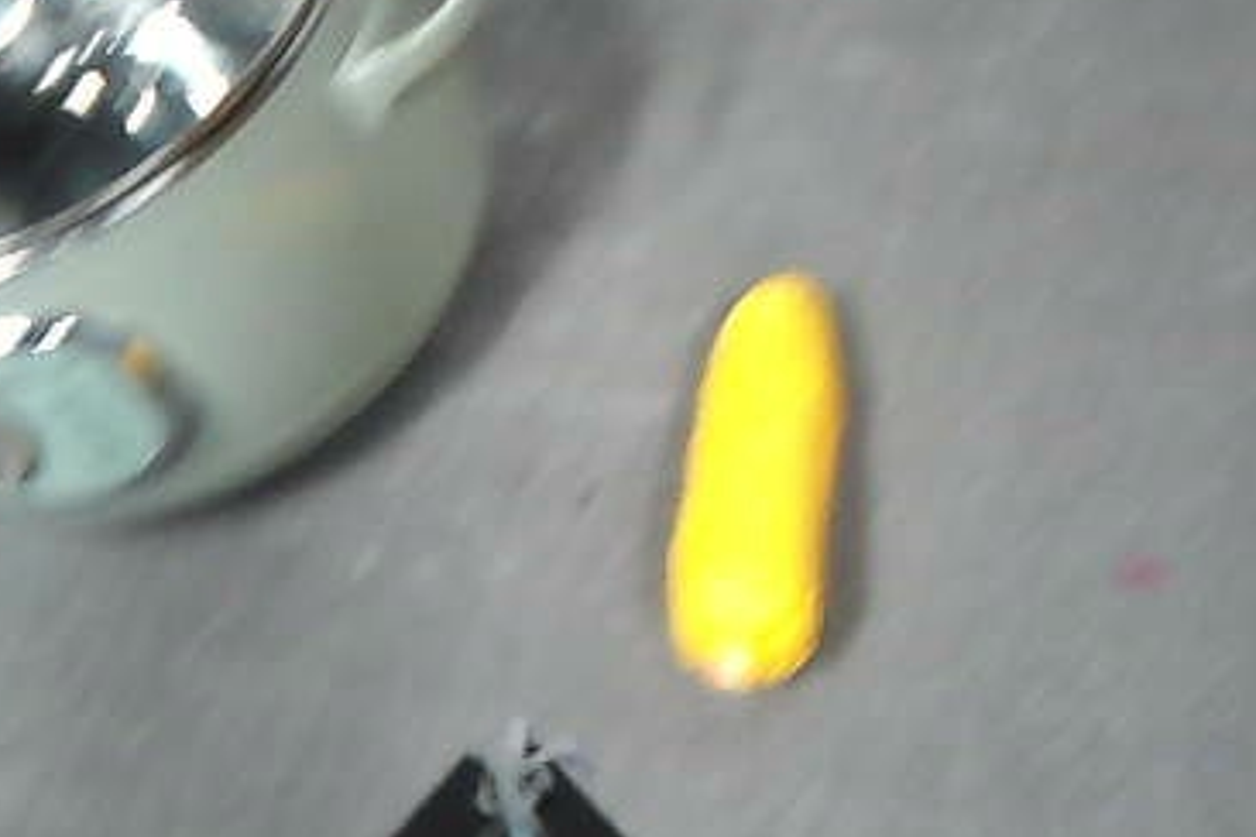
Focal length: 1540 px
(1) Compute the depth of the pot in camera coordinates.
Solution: The pot sits about 16.1 in away.
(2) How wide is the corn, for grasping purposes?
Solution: My estimate is 1.8 in.
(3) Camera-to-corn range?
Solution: It's 16.5 in away.
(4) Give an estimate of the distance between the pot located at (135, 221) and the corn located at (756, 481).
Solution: About 7.1 in.
